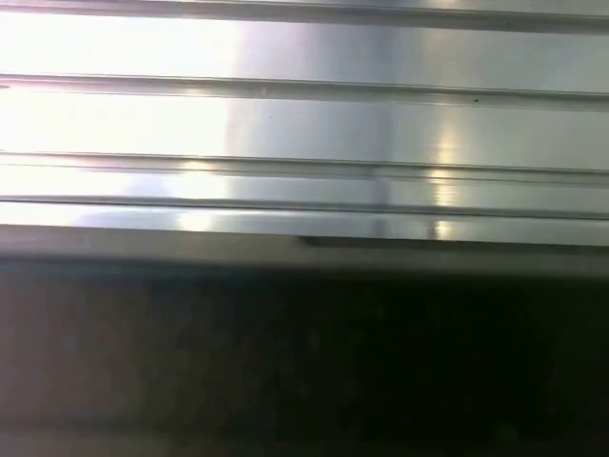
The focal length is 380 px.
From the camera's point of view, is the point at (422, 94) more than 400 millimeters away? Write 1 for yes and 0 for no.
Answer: 0
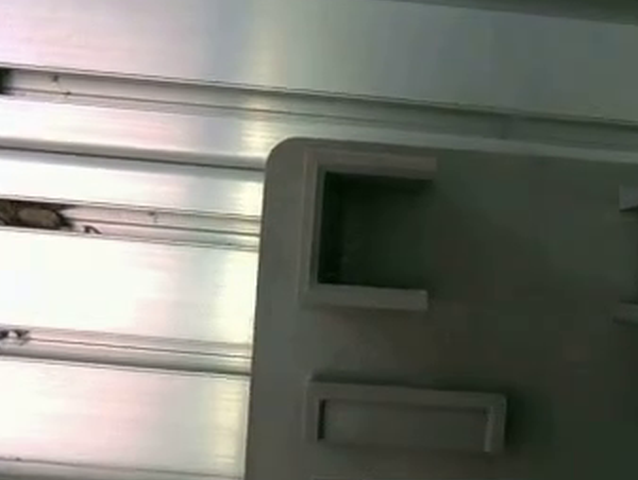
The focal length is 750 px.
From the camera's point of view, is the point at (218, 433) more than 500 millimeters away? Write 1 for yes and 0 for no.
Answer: 0
